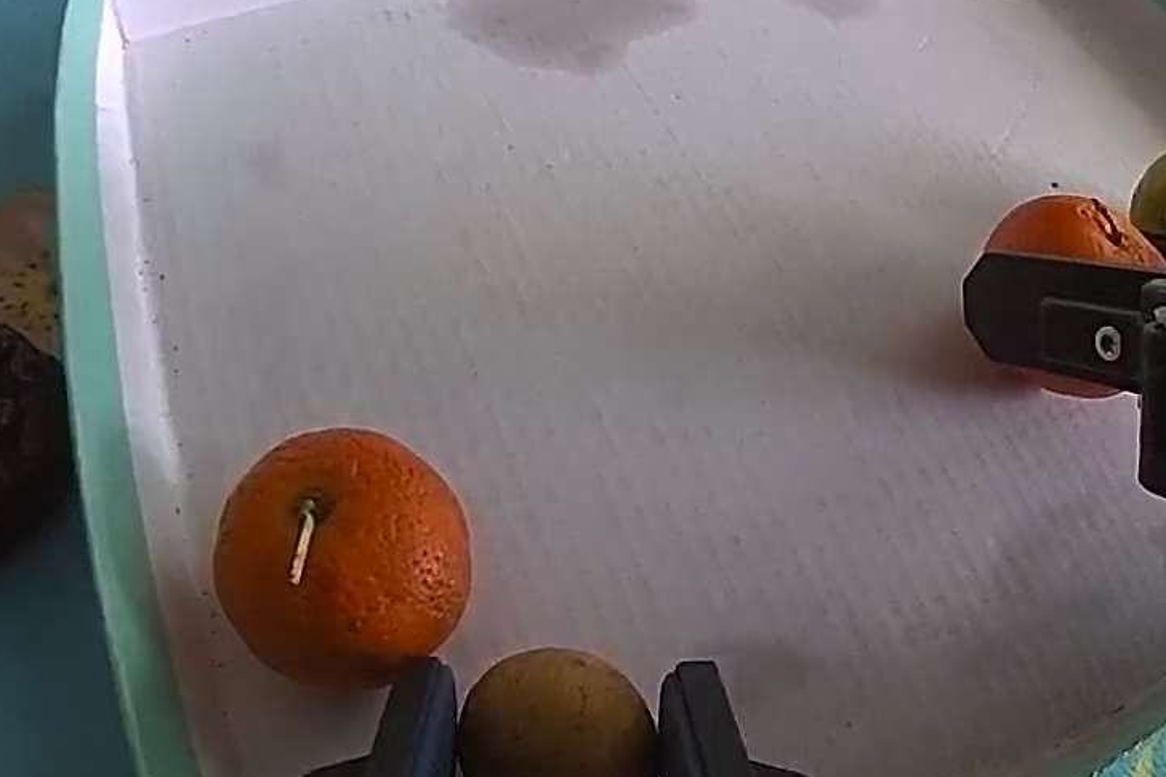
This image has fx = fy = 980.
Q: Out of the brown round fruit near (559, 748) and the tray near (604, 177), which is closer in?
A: brown round fruit
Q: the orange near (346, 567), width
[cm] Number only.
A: 3.4
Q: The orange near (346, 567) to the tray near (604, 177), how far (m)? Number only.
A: 0.109
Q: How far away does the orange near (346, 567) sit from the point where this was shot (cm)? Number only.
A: 12.0
